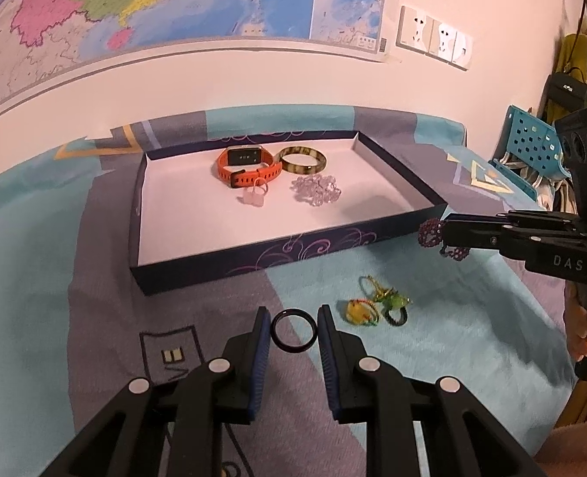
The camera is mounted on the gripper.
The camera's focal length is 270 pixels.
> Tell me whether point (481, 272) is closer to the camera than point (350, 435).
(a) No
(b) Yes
a
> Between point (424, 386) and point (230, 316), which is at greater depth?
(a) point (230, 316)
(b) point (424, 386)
a
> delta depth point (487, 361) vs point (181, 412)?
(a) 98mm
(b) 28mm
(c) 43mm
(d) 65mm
a
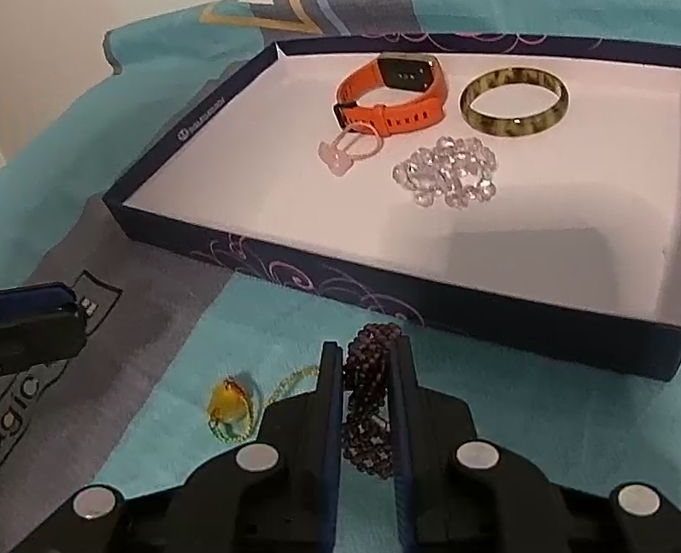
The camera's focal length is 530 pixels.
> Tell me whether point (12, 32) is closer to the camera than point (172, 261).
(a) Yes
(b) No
b
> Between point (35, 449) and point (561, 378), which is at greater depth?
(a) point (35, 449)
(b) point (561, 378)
a
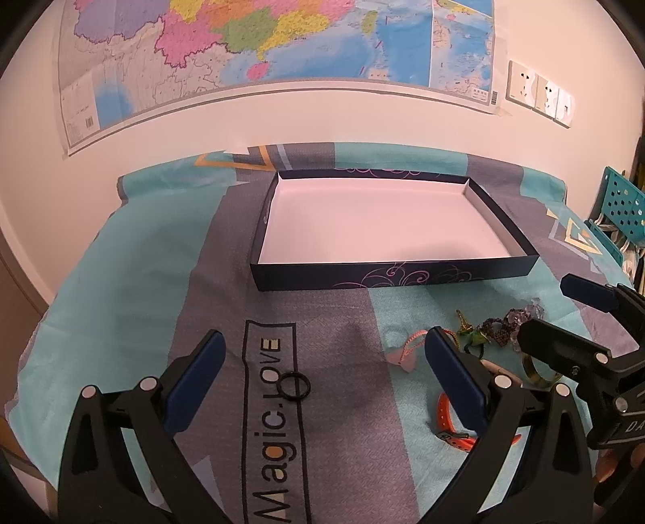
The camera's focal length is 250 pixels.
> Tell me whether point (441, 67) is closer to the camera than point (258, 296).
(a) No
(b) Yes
a
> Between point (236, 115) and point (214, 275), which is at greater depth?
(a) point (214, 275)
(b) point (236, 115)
b
